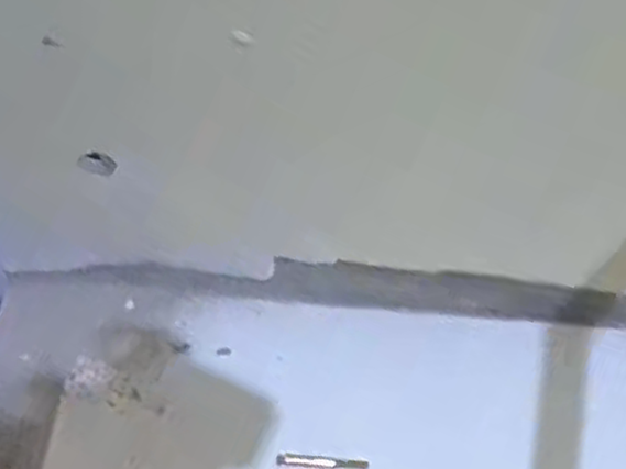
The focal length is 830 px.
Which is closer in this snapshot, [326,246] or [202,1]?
[202,1]

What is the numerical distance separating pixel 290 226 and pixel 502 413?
22.5 centimetres

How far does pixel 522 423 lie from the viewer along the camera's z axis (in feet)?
2.180

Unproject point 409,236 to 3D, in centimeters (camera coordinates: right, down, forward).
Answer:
(7.6, 0.2, 66.5)

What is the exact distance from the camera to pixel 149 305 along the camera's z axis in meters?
0.692

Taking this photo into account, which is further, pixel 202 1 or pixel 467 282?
pixel 467 282

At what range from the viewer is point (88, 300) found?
68.5cm

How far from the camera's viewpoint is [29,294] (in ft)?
2.224

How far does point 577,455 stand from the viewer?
0.652 meters

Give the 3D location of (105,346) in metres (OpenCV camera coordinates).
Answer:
(-0.175, 0.094, 0.687)

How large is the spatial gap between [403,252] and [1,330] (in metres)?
0.339

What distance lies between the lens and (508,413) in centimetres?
66.8

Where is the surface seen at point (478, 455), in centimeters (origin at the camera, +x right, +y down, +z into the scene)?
(12.9, 17.4, 65.3)

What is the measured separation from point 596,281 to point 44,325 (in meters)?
0.444

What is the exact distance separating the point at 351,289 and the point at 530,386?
164 millimetres

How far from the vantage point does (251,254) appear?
678mm

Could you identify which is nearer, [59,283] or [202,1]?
[202,1]

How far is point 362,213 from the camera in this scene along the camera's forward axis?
0.661 meters

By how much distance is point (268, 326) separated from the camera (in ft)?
2.250

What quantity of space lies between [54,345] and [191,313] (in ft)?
0.391
